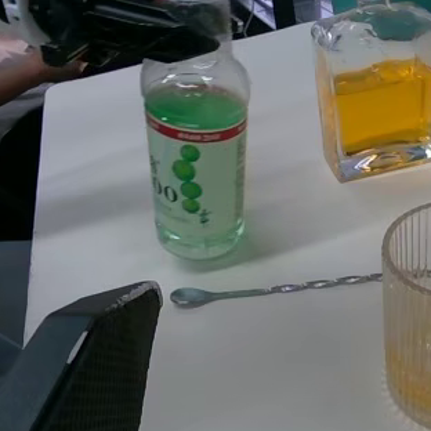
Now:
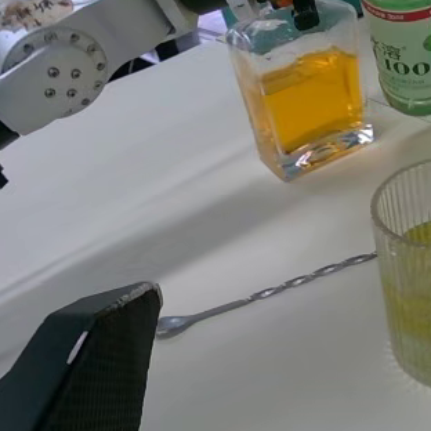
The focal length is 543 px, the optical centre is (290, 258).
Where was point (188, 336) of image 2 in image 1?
[205, 312]
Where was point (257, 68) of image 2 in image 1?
[332, 67]
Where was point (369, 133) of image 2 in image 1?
out of view
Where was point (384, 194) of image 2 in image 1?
[400, 227]
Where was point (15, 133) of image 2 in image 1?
moved
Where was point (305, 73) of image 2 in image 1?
[381, 81]
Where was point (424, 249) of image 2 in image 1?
[421, 292]
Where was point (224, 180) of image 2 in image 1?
[284, 167]
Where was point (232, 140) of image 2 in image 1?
[304, 128]
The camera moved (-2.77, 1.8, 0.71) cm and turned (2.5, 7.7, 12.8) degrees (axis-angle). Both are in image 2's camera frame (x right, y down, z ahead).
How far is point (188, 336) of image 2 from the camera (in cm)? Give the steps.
Same point in image 1: (205, 312)
Lens distortion: small
With the camera's turn undone = (205, 312) rotated by (-2.5, -7.7, -12.8) degrees = (146, 364)
Shift in x = 146 - 188 = -42 px
Pixels from centre = 146 - 290 = -144 px
Depth = (focal length * move right - pixels from centre * move ahead) / shift = (543 * (-2.77) - (-144) * 0.71) / (-42) = (-1504.11 - (-102.24)) / (-42) = -1401.87 / (-42) = 33.4 cm
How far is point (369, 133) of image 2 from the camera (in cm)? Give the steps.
Same point in image 1: out of view, so can't triangulate
Estimated depth ~ 46.6 cm
